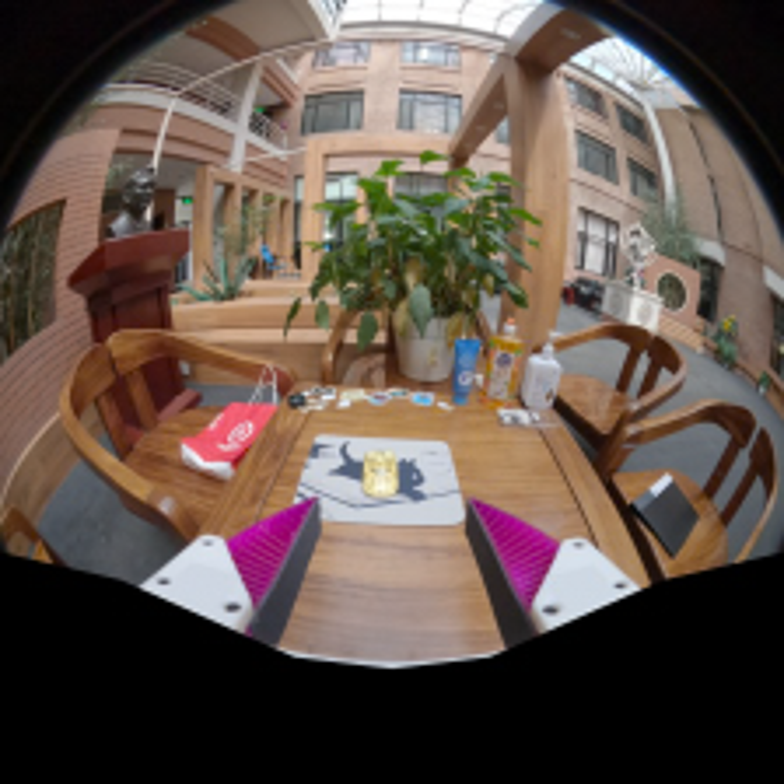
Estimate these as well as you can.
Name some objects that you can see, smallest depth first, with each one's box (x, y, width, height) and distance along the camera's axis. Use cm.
- yellow object: [364, 452, 35, 45], 49.8 cm
- blue tube: [452, 340, 28, 66], 68.1 cm
- white pump bottle: [522, 332, 42, 78], 68.7 cm
- yellow object: [480, 318, 42, 92], 69.3 cm
- red paper bag: [182, 402, 94, 78], 74.6 cm
- wooden chair: [553, 322, 133, 133], 105.6 cm
- potted green plant: [308, 161, 234, 221], 108.8 cm
- wooden chair: [322, 312, 168, 76], 134.3 cm

